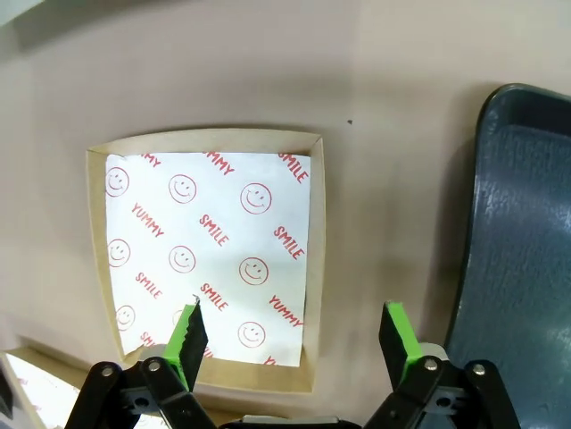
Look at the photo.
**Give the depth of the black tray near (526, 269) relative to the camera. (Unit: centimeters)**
approx. 16.3 cm

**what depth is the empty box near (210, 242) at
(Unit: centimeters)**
approx. 19.1 cm

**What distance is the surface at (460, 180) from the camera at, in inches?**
approx. 6.4 in

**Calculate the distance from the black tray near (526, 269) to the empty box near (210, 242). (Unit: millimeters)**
approx. 200 mm

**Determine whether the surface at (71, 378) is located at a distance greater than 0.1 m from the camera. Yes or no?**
yes

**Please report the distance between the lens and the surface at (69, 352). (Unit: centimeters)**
approx. 23.8 cm

